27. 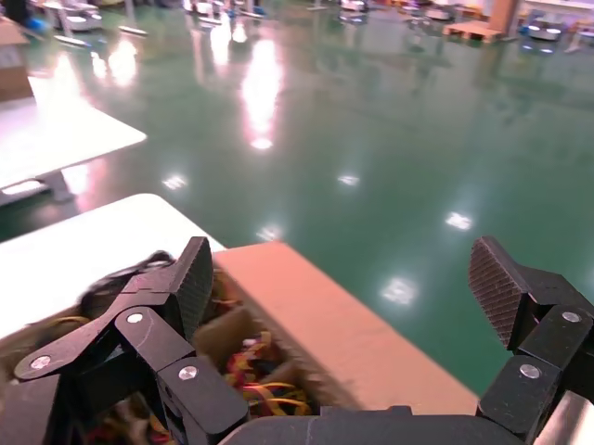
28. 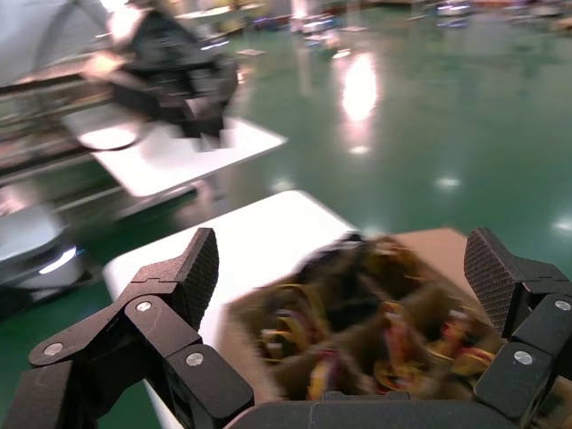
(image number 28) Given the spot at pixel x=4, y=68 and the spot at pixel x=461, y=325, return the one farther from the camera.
The spot at pixel x=4, y=68
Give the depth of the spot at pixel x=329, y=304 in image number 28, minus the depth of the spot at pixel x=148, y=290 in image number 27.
40.0 centimetres
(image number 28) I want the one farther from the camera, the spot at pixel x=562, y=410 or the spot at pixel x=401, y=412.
The spot at pixel x=562, y=410
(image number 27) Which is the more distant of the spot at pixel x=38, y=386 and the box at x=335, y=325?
The box at x=335, y=325
